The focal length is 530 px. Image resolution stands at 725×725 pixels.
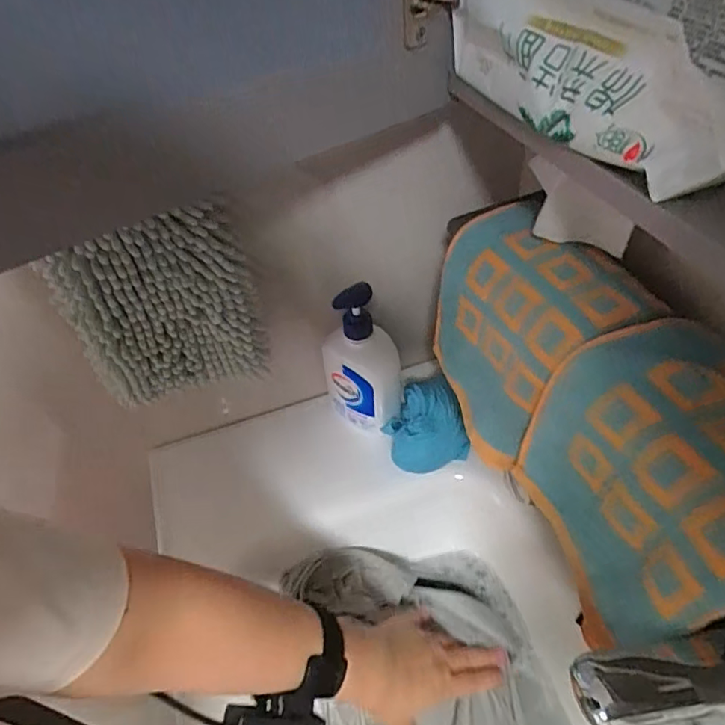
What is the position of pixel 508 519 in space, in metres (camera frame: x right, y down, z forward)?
(0.162, 0.175, 0.592)

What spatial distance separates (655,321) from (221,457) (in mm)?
486

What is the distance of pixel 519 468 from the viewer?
43.5 centimetres

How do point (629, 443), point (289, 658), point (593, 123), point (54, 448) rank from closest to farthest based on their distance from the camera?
point (593, 123)
point (629, 443)
point (289, 658)
point (54, 448)

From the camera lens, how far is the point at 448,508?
60.3 centimetres

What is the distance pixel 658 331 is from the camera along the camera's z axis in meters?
0.34

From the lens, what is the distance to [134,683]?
30.4 centimetres

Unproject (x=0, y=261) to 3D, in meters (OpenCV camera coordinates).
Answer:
(-0.202, -0.057, 0.298)

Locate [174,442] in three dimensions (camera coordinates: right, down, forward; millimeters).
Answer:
(-226, 96, 640)

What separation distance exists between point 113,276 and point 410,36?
0.28 metres

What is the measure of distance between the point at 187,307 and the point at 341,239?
0.681ft

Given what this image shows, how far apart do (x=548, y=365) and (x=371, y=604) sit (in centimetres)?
33.7

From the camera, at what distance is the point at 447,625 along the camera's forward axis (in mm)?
546

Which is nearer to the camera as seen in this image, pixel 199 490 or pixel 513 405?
pixel 513 405

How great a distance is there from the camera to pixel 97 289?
1.384 ft

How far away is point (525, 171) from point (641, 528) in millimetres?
381

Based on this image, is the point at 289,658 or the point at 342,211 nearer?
the point at 289,658

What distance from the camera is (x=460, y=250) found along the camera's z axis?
1.518 ft

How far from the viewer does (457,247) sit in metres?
0.47

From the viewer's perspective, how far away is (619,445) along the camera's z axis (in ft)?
1.06

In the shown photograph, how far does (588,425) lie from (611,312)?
0.08 m

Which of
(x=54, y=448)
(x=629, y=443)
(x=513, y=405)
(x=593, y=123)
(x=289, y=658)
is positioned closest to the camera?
(x=593, y=123)

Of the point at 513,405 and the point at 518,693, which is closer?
the point at 513,405
